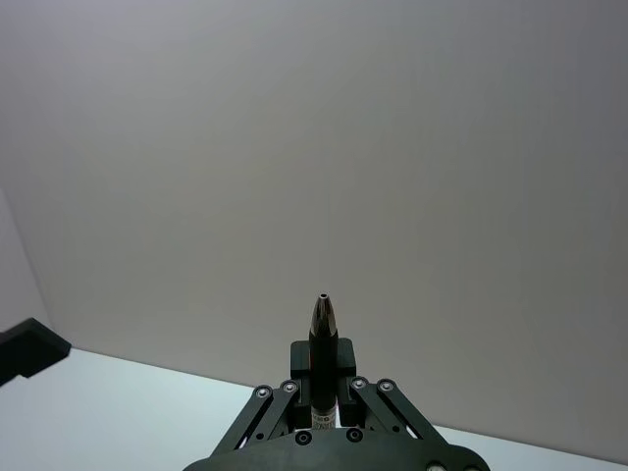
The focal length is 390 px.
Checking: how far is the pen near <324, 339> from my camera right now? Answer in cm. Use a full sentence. Seen from the camera, the pen near <324, 339> lies at a depth of 13.9 centimeters.
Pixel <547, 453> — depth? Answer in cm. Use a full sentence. Along the camera's viewing axis, pixel <547, 453> is 41.3 centimeters out.
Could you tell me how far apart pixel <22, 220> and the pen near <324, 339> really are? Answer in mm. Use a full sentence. The estimated distance from the pen near <324, 339> to pixel <22, 220> is 867 millimeters.
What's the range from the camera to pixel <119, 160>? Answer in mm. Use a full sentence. The z-distance from the camera to pixel <119, 160> is 580 millimeters.
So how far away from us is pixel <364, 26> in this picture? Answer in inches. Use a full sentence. Relative to the camera, pixel <364, 26> sits at a depth of 14.7 inches.
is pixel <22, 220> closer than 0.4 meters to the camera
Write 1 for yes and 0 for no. 0
